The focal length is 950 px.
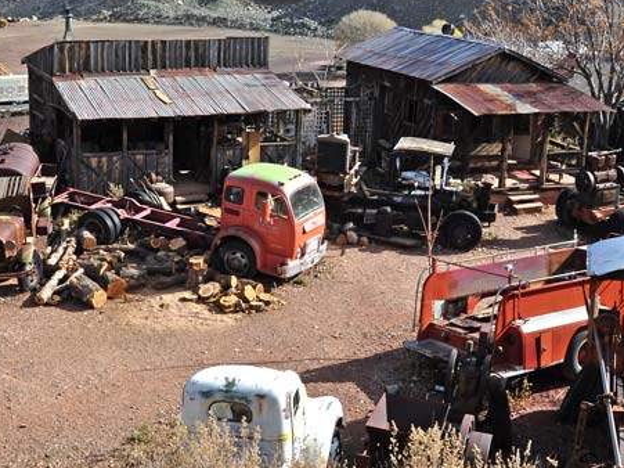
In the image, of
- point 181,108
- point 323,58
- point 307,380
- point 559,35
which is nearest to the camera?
point 307,380

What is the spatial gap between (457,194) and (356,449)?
32.8 ft

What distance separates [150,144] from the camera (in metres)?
25.0

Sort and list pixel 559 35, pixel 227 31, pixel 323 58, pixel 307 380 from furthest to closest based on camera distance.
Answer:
pixel 227 31 → pixel 323 58 → pixel 559 35 → pixel 307 380

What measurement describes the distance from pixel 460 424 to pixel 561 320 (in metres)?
2.97

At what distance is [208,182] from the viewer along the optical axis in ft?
78.6

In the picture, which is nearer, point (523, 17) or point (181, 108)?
point (181, 108)

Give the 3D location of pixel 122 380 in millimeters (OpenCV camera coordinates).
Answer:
(-2838, 2183, 14068)

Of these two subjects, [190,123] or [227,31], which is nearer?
[190,123]

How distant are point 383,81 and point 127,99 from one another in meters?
8.63

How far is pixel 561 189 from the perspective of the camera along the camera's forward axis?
24.6m

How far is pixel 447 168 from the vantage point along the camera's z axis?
22304mm

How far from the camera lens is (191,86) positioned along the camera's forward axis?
2344 cm

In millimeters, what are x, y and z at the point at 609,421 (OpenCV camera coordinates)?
(3034, 1914, 9815)

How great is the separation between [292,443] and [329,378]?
438 centimetres

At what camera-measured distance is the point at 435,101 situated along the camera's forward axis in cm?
2562

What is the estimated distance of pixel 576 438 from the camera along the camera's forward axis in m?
10.2

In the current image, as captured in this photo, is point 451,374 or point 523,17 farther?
point 523,17

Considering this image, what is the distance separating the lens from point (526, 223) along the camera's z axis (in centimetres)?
2312

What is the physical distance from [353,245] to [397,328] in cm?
470

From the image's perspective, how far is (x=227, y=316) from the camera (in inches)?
656

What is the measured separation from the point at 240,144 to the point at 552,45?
14.8 m

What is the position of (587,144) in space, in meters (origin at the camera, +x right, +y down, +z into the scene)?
(7.80, -2.54, 27.14)
